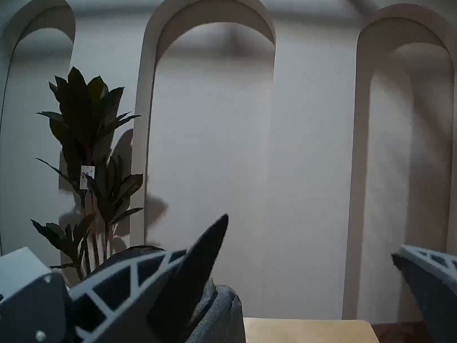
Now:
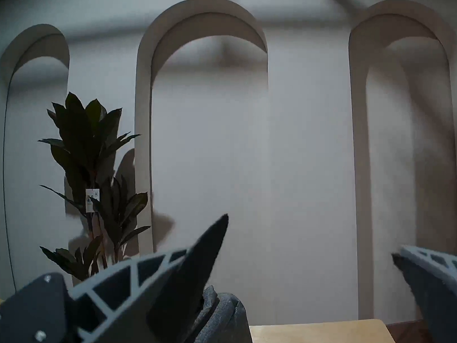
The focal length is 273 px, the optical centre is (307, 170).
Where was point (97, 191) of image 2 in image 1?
[92, 168]
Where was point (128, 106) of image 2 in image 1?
[131, 86]
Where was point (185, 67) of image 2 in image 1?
[192, 52]
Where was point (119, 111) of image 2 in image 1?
[121, 90]
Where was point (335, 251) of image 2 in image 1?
[325, 249]
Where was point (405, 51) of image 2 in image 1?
[412, 57]
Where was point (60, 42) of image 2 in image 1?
[67, 15]
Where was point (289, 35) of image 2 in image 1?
[298, 29]
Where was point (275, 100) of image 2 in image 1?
[278, 94]
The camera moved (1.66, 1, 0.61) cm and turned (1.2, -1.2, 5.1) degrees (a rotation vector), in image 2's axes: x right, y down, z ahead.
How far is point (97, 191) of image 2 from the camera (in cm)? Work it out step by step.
Match in image 1: (92, 168)
Lens distortion: too large to triangulate
Estimated depth ≈ 136.2 cm
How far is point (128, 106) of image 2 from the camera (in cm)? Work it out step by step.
Match in image 1: (131, 86)
Lens distortion: too large to triangulate
Estimated depth ≈ 151.7 cm
